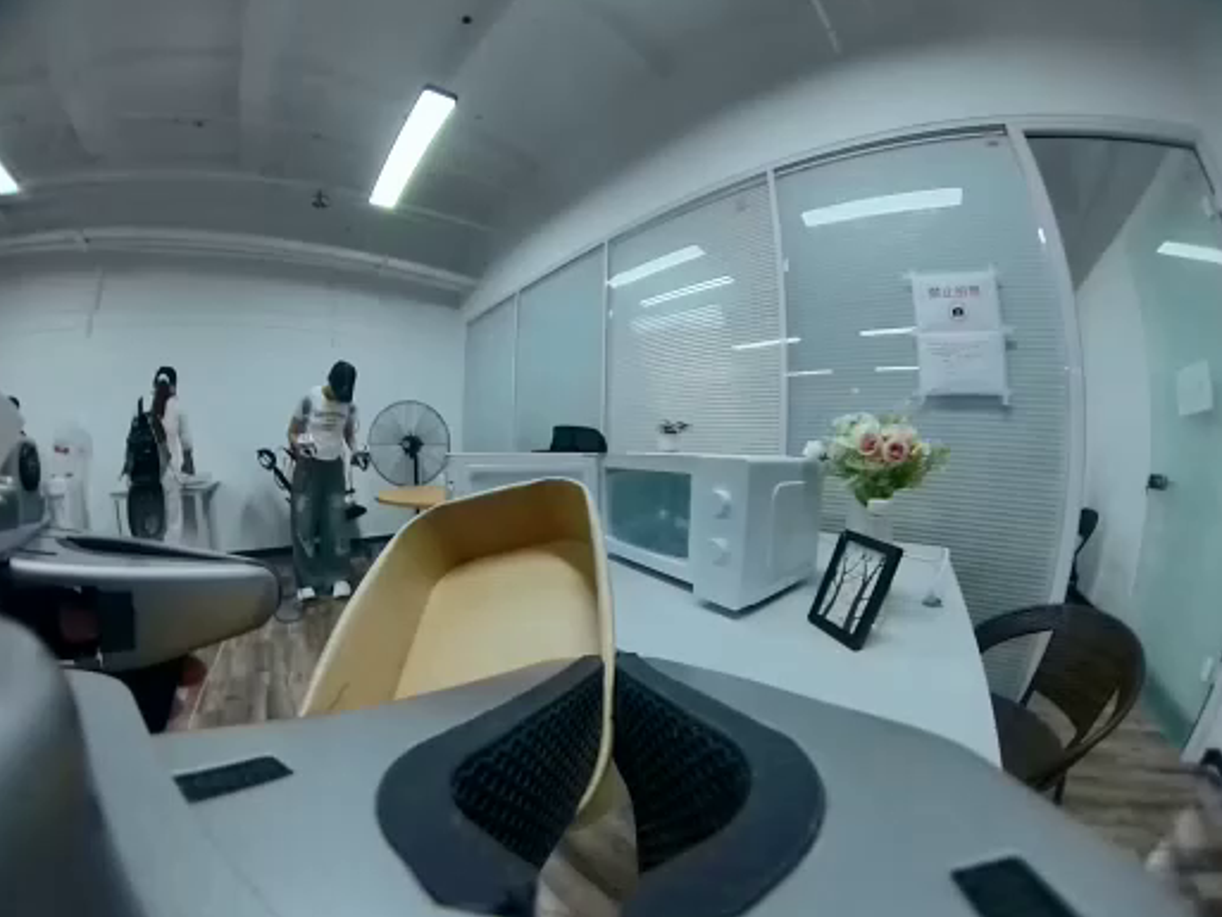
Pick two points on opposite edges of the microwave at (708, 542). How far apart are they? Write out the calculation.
Real size ≈ 24.5 cm
Opposite edges: (707, 600), (711, 455)
Size in pixels = √((711 - 707)² + (600 - 455)²) = 145 px
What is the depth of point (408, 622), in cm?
15.7
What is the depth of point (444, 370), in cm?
359.6
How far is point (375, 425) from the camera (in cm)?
296.9
